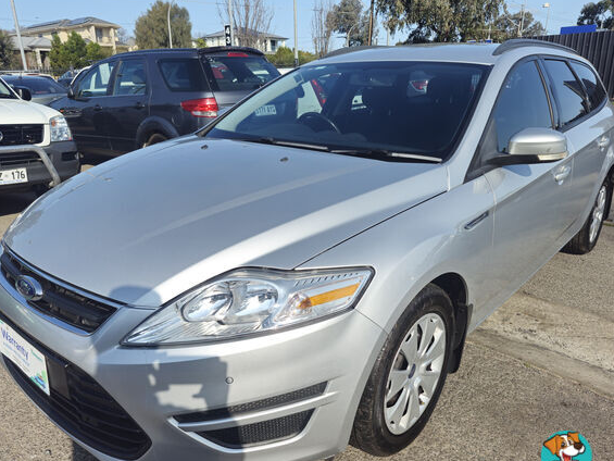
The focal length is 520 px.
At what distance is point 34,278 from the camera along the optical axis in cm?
192

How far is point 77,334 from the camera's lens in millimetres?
1689

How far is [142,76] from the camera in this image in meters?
6.55

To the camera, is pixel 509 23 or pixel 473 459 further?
pixel 509 23

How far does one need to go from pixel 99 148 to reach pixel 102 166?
4.87 meters

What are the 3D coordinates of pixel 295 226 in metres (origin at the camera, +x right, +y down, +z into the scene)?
(-0.04, -0.01, 1.85)

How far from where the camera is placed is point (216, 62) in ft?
20.9

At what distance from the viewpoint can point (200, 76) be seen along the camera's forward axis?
244 inches

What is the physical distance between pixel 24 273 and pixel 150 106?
477 cm

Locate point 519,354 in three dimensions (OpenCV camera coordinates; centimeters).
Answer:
(118, 69, 291)

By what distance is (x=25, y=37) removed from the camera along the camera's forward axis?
246 ft

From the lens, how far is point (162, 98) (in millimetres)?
6286

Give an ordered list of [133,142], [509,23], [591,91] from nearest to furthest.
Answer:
[591,91] < [133,142] < [509,23]

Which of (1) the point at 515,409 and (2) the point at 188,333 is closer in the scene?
(2) the point at 188,333

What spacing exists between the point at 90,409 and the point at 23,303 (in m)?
0.50

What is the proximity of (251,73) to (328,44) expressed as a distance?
3867cm

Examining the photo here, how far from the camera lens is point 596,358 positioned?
114 inches

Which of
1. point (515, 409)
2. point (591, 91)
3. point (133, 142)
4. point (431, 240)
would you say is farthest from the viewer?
point (133, 142)

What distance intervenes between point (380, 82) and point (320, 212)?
4.61 ft

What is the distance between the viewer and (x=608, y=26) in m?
57.4

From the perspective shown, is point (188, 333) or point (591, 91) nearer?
point (188, 333)

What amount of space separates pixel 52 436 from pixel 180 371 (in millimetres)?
1059

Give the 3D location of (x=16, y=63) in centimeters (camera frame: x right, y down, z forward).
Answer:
(-2888, -1660, 5207)
